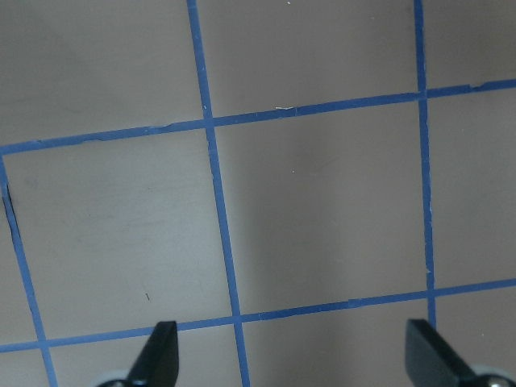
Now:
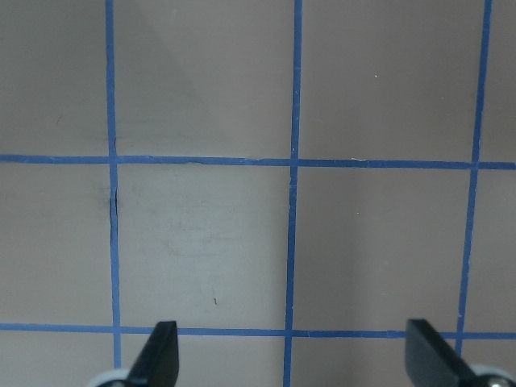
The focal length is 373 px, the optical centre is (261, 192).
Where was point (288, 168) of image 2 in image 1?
[202, 130]
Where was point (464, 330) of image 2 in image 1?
[436, 287]
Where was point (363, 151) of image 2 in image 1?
[288, 98]
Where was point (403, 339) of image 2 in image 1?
[368, 307]
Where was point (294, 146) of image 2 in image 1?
[205, 103]
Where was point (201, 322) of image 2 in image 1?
[136, 322]
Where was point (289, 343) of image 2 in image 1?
[240, 331]
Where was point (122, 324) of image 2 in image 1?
[47, 337]
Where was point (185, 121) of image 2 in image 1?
[70, 92]
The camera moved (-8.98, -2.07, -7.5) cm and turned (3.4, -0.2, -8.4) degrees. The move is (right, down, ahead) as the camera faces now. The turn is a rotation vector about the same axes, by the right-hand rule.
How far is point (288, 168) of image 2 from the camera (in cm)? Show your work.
Match in image 1: (202, 130)
Lens distortion: small
Without the rotation = (202, 130) rotated by (-3.4, 0.2, 8.4) degrees = (212, 145)
Parallax in x = 212 - 288 = -76 px
Pixels from centre = 212 - 261 = -49 px
Depth = (focal length * move right - pixels from centre * move ahead) / parallax = (373 * (-8.98) - (-49) * (-7.5)) / (-76) = (-3349.54 - 367.5) / (-76) = -3717.04 / (-76) = 48.9 cm
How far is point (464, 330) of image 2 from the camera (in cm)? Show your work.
Match in image 1: (436, 287)
Lens distortion: small
Without the rotation = (436, 287) rotated by (-3.4, 0.2, 8.4) degrees = (423, 336)
Parallax in x = 423 - 464 = -41 px
Pixels from centre = 423 - 261 = 162 px
Depth = (focal length * move right - pixels from centre * move ahead) / parallax = (373 * (-8.98) - 162 * (-7.5)) / (-41) = (-3349.54 - (-1215)) / (-41) = -2134.54 / (-41) = 52.1 cm
